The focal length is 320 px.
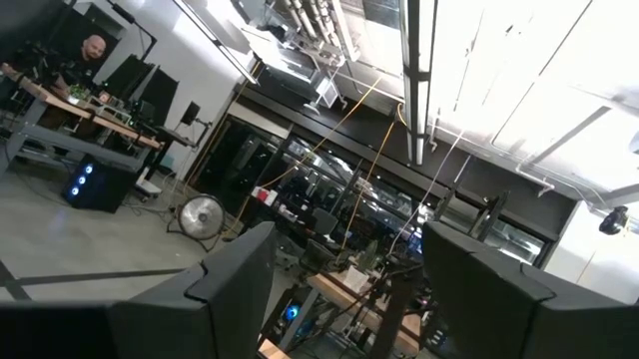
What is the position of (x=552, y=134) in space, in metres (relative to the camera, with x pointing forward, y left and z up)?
(3.538, -2.557, 0.537)

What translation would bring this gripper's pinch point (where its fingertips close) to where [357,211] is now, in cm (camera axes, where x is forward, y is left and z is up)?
(492.9, -55.4, -43.7)

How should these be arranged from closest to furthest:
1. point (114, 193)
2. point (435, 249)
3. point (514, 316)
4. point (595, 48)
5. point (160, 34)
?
point (514, 316) < point (435, 249) < point (595, 48) < point (114, 193) < point (160, 34)

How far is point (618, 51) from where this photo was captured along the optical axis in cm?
226.8

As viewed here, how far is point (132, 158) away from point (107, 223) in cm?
80.0

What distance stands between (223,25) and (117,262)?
3.64m

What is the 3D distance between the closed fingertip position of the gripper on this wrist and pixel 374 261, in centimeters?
225.3

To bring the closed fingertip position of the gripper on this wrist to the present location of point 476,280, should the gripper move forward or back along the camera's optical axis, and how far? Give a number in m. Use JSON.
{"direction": "back", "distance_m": 0.035}

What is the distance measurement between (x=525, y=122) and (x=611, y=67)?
48.19 inches

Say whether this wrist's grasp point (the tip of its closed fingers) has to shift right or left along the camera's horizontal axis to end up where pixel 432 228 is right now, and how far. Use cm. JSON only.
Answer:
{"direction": "right", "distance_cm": 2.3}

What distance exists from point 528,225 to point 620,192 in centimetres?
113.3

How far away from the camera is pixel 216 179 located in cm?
554.2

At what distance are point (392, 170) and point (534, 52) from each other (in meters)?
2.70

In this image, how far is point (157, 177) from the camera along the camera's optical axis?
5.36 m

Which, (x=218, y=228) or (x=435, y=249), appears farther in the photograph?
(x=218, y=228)

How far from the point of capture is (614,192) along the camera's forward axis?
3720 millimetres

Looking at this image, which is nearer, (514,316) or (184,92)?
(514,316)

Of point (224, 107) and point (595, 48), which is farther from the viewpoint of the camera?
point (224, 107)

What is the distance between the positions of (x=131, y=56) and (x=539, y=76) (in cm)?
477.7

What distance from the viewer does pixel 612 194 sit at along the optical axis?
3749mm

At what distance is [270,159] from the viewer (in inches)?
216.13

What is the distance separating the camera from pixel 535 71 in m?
2.85

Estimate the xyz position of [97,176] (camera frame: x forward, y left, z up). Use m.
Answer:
(3.041, 2.132, 0.063)

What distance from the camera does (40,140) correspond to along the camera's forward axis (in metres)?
2.74

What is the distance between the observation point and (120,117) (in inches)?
131.38

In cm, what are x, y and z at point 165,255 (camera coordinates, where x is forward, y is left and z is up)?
(311.0, 151.4, -70.9)

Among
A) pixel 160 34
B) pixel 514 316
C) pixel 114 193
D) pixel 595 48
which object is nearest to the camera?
pixel 514 316
